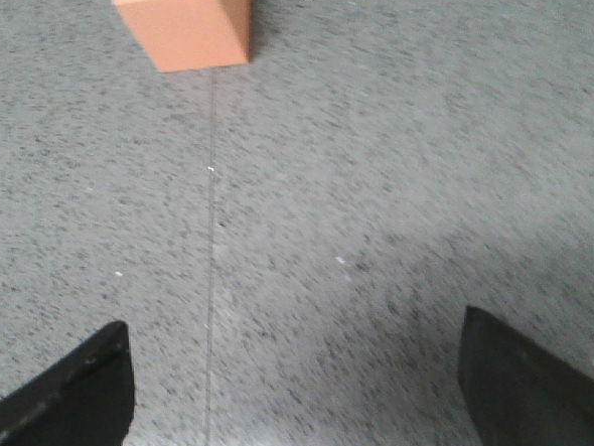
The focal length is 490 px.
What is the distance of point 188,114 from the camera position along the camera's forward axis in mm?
312

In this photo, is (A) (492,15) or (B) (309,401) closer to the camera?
(B) (309,401)

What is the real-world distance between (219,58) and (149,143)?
7.0 cm

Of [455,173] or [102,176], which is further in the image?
[102,176]

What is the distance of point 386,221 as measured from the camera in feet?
0.886

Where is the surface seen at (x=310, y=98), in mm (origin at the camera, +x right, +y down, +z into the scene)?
(8, -76, 303)

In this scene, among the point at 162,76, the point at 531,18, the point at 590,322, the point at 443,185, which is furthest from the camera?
the point at 162,76

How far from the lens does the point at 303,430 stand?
9.59 inches

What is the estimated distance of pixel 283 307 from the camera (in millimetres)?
264

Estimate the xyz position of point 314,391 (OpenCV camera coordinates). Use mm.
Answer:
(9, 83, 248)

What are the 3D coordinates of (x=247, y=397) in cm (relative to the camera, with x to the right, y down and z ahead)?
(-2.5, 8.8, 25.2)

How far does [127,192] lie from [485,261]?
20.7 centimetres

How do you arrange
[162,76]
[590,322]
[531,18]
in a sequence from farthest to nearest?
1. [162,76]
2. [531,18]
3. [590,322]

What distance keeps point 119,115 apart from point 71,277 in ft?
0.353

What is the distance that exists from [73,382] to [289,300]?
181 mm

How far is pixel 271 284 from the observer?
26.8 centimetres

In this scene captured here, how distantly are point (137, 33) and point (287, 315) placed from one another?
0.184m

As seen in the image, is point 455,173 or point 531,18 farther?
point 531,18

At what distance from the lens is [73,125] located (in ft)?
1.057

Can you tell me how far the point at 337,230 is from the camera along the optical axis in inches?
10.74

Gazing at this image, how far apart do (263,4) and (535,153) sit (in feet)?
0.642

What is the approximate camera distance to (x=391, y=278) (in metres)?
0.260

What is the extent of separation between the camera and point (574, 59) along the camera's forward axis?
0.285 metres
